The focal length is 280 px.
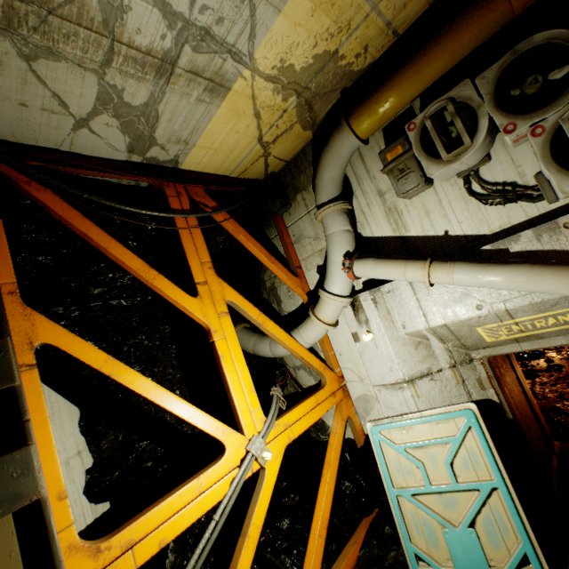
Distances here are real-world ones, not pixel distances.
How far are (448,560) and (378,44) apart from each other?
7050mm

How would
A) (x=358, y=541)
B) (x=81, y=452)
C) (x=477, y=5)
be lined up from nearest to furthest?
(x=477, y=5) < (x=81, y=452) < (x=358, y=541)

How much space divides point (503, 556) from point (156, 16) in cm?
718

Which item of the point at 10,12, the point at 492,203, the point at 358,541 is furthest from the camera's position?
the point at 358,541

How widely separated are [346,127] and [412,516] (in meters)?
5.75

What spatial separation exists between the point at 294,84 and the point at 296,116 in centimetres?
64

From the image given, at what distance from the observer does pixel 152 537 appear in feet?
9.88

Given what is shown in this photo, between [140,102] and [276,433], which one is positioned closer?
[140,102]

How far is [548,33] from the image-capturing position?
9.25ft

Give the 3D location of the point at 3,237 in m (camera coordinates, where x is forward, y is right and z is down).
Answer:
(3.05, -3.02, -0.50)

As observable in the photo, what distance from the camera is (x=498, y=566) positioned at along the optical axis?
3.53m

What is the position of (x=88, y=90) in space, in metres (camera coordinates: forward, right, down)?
(3.15, -2.17, -2.15)

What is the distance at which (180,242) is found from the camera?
14.8 feet

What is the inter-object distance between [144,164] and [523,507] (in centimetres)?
776

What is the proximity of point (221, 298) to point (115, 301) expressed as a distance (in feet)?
6.08

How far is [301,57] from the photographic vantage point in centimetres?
371

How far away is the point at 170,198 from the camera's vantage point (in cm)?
461

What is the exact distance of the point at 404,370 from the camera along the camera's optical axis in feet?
15.0

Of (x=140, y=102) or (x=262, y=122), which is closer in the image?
(x=140, y=102)

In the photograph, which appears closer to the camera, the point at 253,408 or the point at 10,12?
the point at 10,12

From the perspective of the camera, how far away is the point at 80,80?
302 cm

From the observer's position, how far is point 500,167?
3695mm

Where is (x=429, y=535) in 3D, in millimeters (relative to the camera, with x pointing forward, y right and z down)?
(3928, 2007, 3467)
